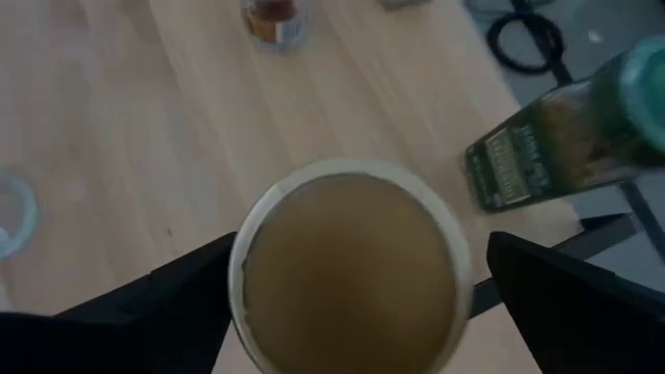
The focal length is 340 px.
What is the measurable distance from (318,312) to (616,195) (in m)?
1.586

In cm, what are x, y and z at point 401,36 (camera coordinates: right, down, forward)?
(4.4, -10.2, 22.6)

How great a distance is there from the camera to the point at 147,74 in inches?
13.95

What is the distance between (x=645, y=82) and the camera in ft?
0.339

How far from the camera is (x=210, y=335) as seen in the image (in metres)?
0.084

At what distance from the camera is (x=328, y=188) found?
85mm

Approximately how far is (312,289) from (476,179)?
0.493ft

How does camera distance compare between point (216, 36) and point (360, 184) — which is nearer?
point (360, 184)

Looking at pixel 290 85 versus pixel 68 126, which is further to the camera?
pixel 68 126

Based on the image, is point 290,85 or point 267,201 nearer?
point 267,201

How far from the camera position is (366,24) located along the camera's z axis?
8.86 inches

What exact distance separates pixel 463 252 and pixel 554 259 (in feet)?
0.074

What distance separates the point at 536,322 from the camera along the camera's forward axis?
0.279 ft

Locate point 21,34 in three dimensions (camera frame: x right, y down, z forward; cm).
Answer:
(-32.5, -16.0, 34.9)

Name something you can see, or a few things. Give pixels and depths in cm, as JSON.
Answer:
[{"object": "tan-lidded jar", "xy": [353, 272], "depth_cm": 8.3}]

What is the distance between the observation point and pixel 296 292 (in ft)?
0.268

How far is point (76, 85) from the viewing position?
0.344 metres

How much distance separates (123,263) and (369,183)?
31.5 cm
